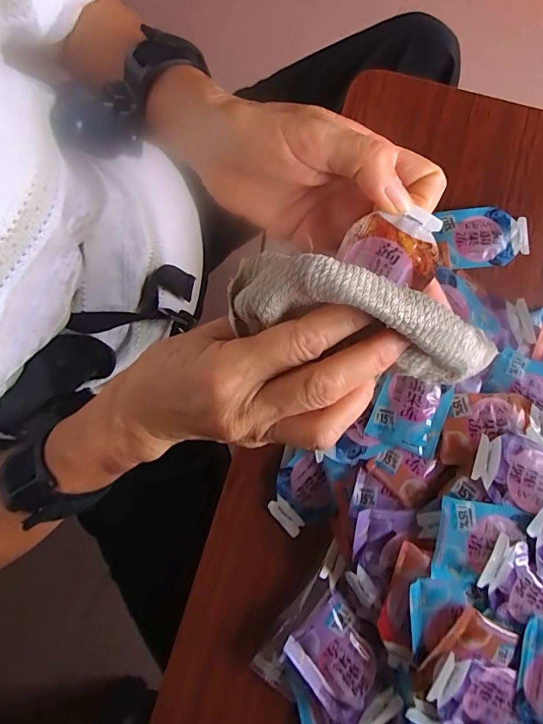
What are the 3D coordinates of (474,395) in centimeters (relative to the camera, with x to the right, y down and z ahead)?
(14.5, 2.2, 29.5)

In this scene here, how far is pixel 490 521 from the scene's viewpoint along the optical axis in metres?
0.28

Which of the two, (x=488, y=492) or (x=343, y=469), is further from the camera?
(x=343, y=469)

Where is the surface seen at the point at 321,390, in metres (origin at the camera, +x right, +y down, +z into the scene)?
(0.023, 0.010, 0.193)

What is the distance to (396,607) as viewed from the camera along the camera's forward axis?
301mm

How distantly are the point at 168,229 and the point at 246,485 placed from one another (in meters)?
0.22

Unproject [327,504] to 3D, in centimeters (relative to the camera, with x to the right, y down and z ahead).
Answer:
(4.4, 9.5, 32.9)

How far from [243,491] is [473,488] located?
165 millimetres

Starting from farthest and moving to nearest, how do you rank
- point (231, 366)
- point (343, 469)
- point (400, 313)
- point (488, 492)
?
point (343, 469), point (488, 492), point (231, 366), point (400, 313)

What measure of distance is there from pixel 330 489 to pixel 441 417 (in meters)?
0.09

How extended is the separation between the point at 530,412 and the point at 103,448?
27.0 centimetres

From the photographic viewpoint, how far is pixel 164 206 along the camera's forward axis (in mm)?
383

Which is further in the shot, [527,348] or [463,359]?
[527,348]

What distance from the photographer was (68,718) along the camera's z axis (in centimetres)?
91.8

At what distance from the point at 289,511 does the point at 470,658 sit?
14.0 cm

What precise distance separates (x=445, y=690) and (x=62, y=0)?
474mm

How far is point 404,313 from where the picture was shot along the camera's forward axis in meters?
0.18

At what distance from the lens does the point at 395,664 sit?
315 millimetres

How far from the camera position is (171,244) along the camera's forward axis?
1.270 feet

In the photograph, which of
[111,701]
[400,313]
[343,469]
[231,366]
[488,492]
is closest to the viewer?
[400,313]

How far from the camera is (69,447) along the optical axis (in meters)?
0.28

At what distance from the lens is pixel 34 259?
0.24 m

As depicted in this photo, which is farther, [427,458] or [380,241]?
[427,458]
